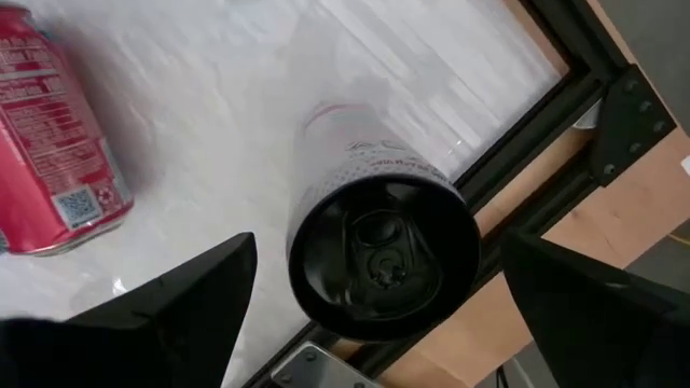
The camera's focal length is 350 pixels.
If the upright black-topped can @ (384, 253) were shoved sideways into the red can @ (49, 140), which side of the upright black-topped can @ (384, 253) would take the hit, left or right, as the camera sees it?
left
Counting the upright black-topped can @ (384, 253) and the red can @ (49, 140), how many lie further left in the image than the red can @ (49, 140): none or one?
none
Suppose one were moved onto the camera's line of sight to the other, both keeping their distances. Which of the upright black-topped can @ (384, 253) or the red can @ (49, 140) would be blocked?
the red can
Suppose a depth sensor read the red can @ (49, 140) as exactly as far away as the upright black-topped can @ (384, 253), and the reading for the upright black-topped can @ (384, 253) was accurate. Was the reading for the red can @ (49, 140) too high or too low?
too low
